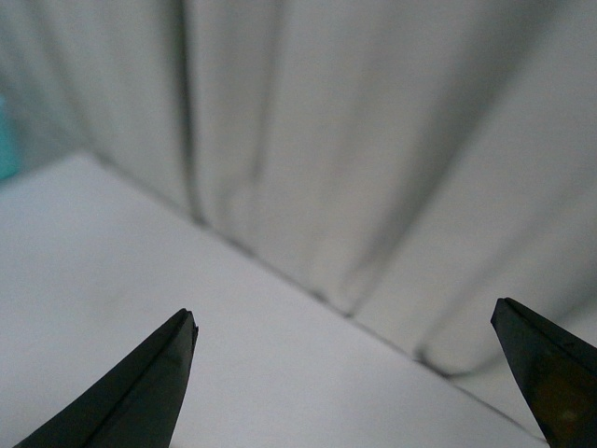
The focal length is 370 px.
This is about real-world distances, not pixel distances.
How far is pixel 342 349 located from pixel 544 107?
0.330 m

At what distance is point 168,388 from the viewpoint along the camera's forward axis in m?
0.083

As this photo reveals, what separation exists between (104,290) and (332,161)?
1.083ft

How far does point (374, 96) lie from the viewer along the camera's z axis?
244mm

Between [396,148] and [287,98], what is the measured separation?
0.091 m

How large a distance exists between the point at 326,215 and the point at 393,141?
0.102 metres

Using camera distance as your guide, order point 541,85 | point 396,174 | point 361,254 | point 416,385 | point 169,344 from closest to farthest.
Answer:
point 169,344 → point 541,85 → point 396,174 → point 361,254 → point 416,385

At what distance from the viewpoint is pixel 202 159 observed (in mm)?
388

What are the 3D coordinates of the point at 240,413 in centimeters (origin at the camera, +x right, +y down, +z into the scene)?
(-6.0, 19.0, 37.9)

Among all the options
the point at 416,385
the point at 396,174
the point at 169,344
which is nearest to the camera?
the point at 169,344

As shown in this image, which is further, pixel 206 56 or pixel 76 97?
pixel 76 97

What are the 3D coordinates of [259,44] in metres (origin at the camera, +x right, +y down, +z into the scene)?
(-0.028, -0.132, 0.265)

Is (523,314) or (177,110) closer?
(523,314)

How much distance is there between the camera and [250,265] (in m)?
0.487

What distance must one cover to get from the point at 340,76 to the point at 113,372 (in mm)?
226

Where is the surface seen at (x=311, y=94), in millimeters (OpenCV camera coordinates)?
(9, -97, 268)

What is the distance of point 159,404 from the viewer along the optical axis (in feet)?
0.261

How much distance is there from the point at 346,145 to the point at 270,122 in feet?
0.225

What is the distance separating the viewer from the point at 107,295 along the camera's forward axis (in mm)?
445

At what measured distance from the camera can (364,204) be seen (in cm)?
30.5

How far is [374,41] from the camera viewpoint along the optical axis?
223mm

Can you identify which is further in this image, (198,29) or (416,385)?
(416,385)

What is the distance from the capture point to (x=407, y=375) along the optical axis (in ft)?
1.423
